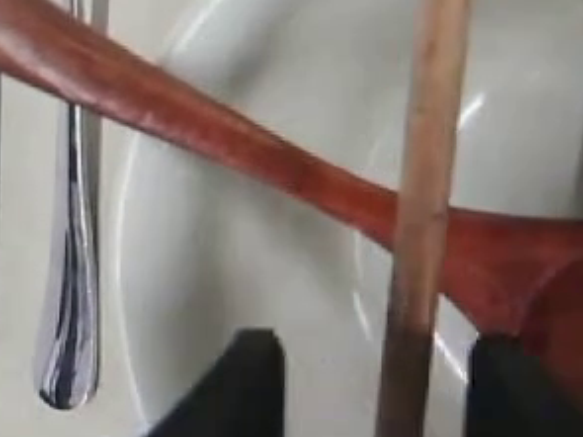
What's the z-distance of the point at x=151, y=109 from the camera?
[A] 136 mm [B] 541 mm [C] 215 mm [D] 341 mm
A
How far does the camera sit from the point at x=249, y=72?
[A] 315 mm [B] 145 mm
B
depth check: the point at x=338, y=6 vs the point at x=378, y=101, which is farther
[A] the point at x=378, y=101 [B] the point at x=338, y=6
A
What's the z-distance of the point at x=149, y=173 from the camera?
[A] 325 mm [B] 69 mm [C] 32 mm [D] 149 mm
D
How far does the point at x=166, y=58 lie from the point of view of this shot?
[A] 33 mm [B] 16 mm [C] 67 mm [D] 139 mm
D
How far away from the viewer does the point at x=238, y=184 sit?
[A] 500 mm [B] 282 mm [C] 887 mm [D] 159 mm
D
